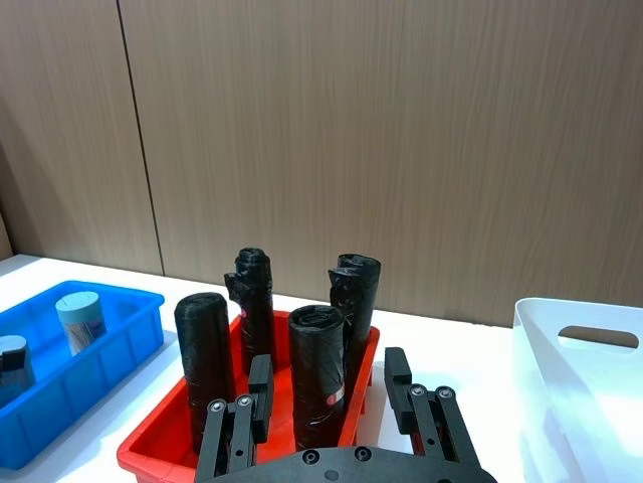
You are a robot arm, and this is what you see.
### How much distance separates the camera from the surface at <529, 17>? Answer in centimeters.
roughly 43.0 centimeters

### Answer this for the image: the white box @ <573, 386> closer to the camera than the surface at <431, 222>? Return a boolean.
true

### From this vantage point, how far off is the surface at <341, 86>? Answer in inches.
roughly 20.9 inches

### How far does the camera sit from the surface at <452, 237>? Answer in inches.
roughly 21.7 inches

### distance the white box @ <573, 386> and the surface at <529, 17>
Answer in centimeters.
roughly 41.4 centimeters

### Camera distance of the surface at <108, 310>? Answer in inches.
roughly 22.4 inches

